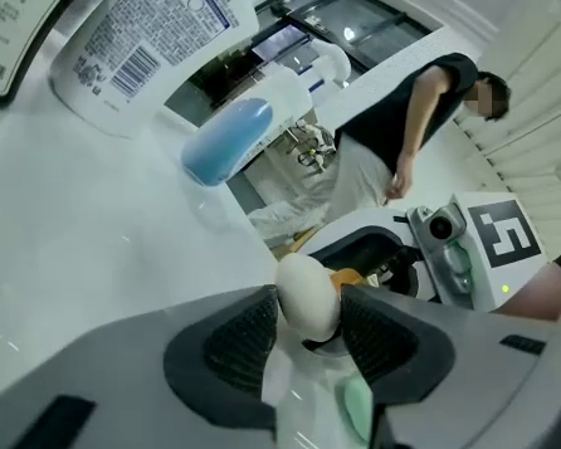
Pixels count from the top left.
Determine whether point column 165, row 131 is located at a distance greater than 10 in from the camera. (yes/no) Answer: no
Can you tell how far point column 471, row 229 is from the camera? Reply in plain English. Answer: By my estimate, point column 471, row 229 is 4.2 in from the camera.
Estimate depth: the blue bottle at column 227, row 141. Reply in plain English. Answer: The z-distance from the camera to the blue bottle at column 227, row 141 is 5.3 in.
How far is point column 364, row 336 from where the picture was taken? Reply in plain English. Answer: The depth of point column 364, row 336 is 3.2 in.
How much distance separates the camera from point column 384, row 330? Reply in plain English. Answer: Measured from the camera, point column 384, row 330 is 2.9 in away.
